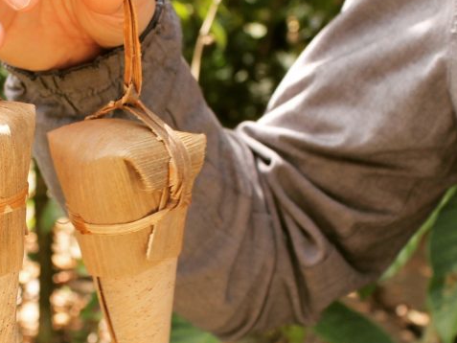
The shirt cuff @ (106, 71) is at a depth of 0.826 m.
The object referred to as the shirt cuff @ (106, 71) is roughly 0.110 m long.
